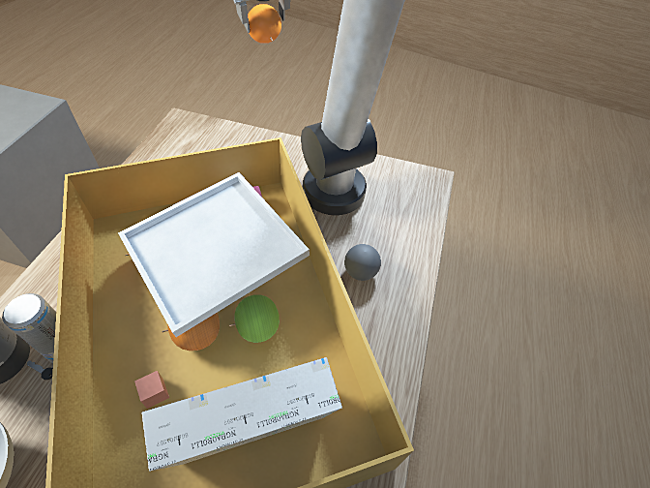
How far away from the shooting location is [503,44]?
239.0 cm

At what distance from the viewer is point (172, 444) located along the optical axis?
0.42 meters

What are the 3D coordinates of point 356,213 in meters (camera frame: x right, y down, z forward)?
(0.066, -0.064, 0.875)

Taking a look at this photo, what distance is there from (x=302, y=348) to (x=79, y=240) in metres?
0.43

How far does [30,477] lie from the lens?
549 mm

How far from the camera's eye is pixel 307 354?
0.67 m

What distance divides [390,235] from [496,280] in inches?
36.93

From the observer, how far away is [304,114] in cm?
219.4

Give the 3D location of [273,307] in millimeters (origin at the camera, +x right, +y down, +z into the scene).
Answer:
(-82, 100, 653)

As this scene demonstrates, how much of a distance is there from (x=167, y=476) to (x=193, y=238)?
0.35 metres

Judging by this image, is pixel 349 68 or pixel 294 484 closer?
pixel 294 484

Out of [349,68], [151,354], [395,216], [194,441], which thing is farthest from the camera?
[395,216]

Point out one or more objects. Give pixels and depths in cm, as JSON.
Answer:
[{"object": "box", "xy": [239, 414], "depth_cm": 44.3}, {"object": "block", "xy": [152, 389], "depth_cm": 59.4}, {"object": "ball", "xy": [363, 261], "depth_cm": 72.4}, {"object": "can", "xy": [33, 322], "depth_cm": 54.8}]

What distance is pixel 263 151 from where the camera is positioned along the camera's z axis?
32.87 inches

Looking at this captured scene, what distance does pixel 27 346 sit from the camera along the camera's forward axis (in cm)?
65.2

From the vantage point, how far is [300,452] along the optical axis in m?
0.58

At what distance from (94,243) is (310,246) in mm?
418
